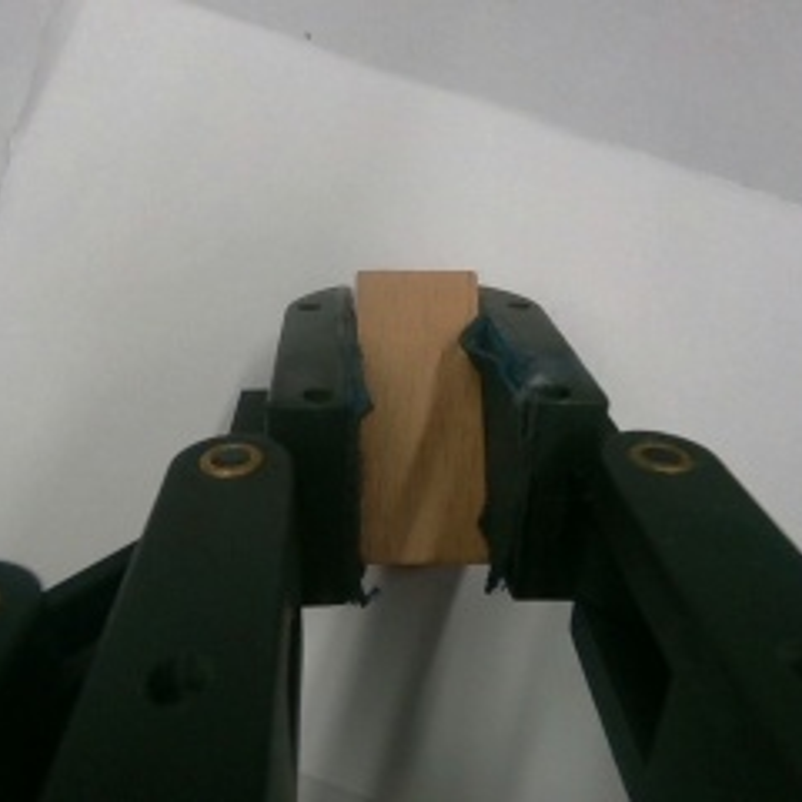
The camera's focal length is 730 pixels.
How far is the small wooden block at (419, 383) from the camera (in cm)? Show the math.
Actual span ≈ 3.9 cm
Edges: (417, 270), (424, 561)
Apparent span = sqrt((424 - 417)^2 + (561 - 270)^2) = 291 px
Distance = focal length * actual span / apparent span = 730 * 3.9 / 291 = 9.8 cm
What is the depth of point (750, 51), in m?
0.125
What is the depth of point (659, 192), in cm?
11.9
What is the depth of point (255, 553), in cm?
6.5
